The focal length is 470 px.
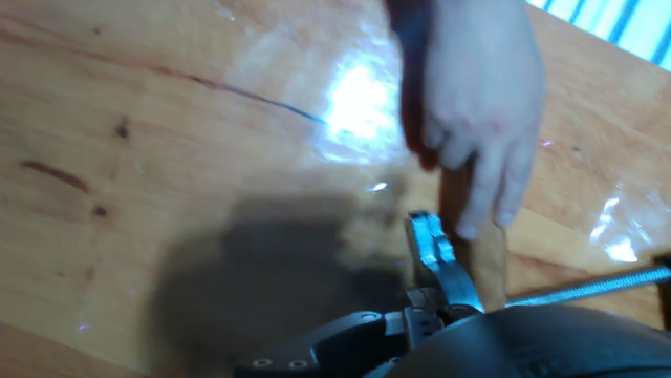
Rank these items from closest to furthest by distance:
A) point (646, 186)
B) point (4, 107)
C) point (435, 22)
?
point (435, 22) < point (4, 107) < point (646, 186)

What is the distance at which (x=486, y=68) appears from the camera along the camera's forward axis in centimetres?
32.9

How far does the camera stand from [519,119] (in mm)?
337

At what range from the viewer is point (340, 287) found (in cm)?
43.2

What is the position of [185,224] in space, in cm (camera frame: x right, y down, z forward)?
(-13.9, 2.9, 41.9)

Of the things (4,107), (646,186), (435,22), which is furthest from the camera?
(646,186)

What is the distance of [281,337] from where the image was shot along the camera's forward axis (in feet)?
1.42

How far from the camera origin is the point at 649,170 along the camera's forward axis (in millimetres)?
438

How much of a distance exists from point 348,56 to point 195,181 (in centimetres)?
17.3

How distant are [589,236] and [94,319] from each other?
1.487 ft

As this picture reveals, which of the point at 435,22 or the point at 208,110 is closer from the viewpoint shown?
the point at 435,22

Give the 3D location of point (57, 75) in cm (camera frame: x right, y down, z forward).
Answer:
(-24.1, -9.8, 40.3)

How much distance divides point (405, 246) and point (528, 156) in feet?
0.45

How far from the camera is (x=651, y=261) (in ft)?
1.46

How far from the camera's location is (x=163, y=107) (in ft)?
1.34

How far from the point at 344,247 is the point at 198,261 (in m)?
0.13

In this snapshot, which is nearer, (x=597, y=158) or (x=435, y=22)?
(x=435, y=22)

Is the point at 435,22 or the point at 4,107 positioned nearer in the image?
the point at 435,22

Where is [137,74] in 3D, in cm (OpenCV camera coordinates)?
(-17.4, -10.0, 40.6)

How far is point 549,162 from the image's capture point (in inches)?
17.01

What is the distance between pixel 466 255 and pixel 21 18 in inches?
16.73

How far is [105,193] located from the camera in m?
0.41

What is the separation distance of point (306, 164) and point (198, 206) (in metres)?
0.10
